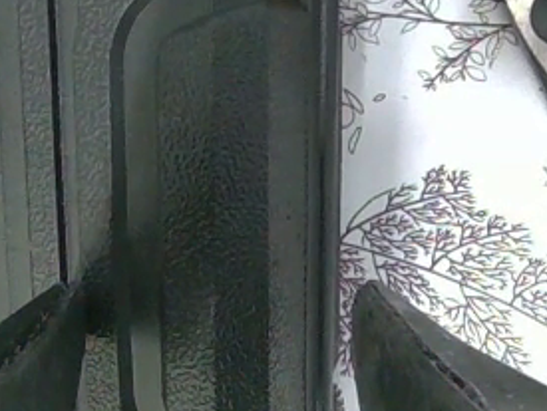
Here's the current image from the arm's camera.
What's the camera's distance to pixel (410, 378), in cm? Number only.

10.2

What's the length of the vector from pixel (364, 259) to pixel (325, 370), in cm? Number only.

4.2

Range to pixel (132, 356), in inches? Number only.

5.7

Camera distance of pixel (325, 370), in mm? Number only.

163

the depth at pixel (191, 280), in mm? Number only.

137

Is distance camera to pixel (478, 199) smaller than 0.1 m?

nope

